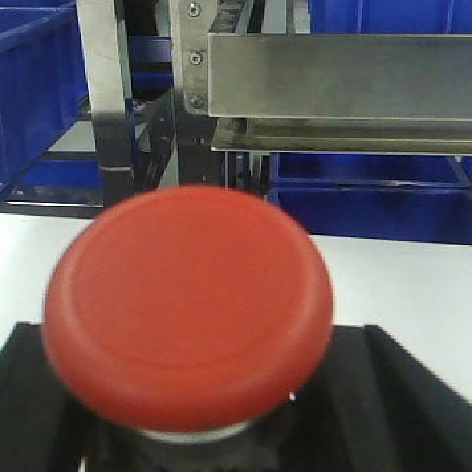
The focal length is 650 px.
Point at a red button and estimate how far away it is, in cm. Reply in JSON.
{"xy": [190, 308], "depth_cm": 8.9}
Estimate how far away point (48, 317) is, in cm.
9.0
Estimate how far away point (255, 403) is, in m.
0.081
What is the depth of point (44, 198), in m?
0.752
